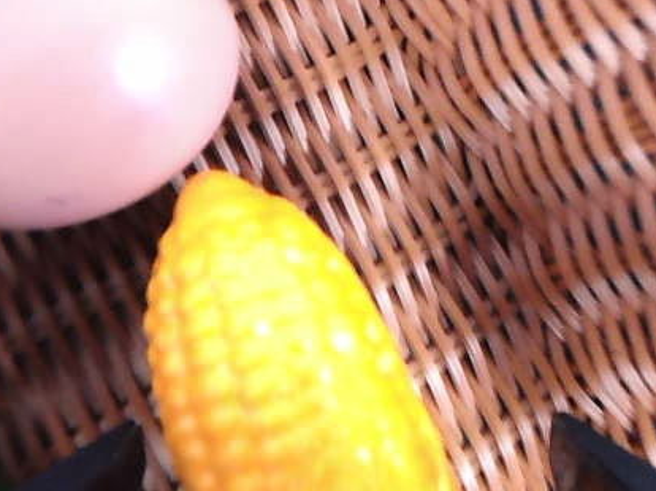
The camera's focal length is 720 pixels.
1. From where this photo was taken, how far away is the corn at pixel (308, 423)? No need to be exact.
Around 11 centimetres.
2. Looking at this photo, what's the depth of the pale egg at pixel (54, 73)? No need to be exact.
Around 11 centimetres.
3. Which one is deeper in the image, the point at (623, 205) or the point at (83, 450)?
The point at (623, 205).
4. How far away does the point at (235, 461) sit from the point where this was shot? No need to be exact.
Around 11 centimetres.
5. Is it the case that the point at (286, 407) is closer to the camera than the point at (148, 236)? Answer yes or no.
Yes.
6. How far is the point at (165, 84) from where the picture was taken? No need to be exact.
Around 12 centimetres.
